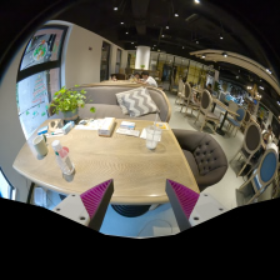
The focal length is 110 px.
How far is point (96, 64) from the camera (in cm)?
262.7
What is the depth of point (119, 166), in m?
0.474
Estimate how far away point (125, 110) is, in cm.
142.9
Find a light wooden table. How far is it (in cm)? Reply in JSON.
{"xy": [119, 163], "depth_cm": 49.2}
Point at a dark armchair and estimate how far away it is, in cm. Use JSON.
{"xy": [206, 156], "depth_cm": 81.3}
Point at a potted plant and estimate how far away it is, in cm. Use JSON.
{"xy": [65, 103], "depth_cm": 60.5}
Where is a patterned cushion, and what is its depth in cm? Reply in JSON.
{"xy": [135, 103], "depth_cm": 138.2}
